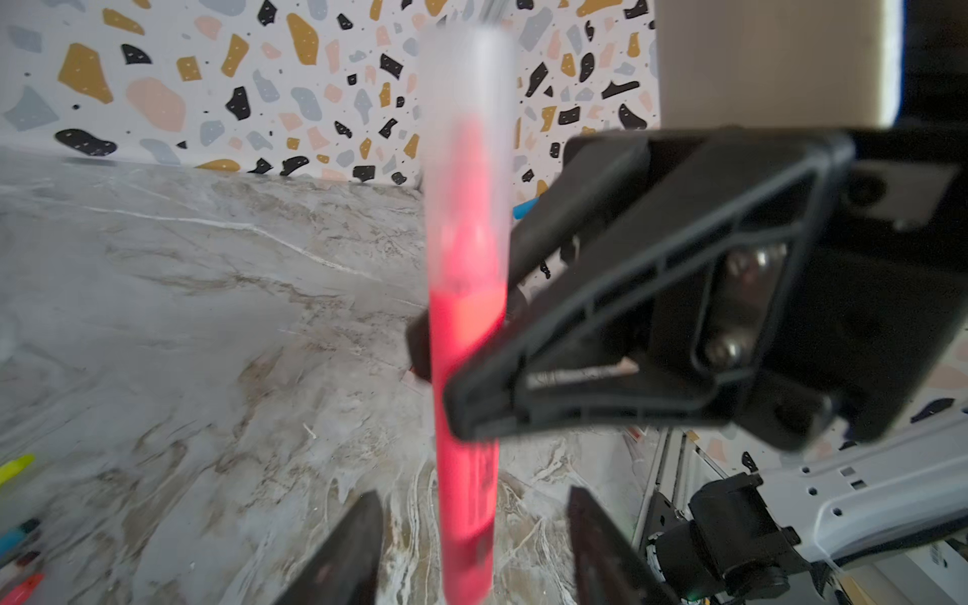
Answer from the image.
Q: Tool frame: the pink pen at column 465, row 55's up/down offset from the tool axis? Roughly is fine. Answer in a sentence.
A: Go 10 cm up.
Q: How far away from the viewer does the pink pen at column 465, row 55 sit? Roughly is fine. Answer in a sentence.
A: That's 5 cm.
